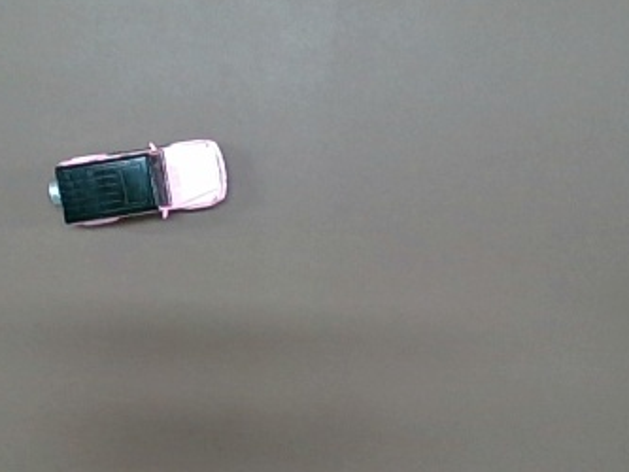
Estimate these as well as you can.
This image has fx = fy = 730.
Distance from the spot at <533, 95> to the spot at <342, 119>?
(A) 566 mm
(B) 77 mm
(C) 150 mm
(D) 291 mm
(C)
Measure the pink jeep toy at pixel <142, 182> to the spot at <8, 270>, straight line.
(A) 76 mm
(B) 143 mm
(B)
What distance is the spot at <244, 161> from the camera at?
(A) 583 mm
(B) 1189 mm
(C) 2424 mm
(A)
quick check: the pink jeep toy at pixel <142, 182> or the spot at <416, 461> closer to cam?
(A) the spot at <416, 461>
(B) the pink jeep toy at pixel <142, 182>
(B)
